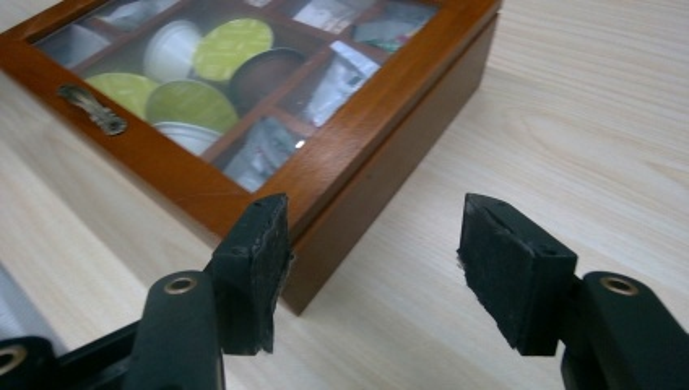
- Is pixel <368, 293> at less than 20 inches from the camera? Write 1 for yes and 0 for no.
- 1
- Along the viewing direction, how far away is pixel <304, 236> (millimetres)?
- Close to 137 millimetres.
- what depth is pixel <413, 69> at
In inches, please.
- Somewhere near 6.5 inches.
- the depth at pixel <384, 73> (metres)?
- Approximately 0.166 metres.
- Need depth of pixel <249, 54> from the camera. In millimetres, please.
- It's about 210 millimetres away.
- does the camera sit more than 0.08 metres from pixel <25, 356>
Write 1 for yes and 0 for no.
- 0
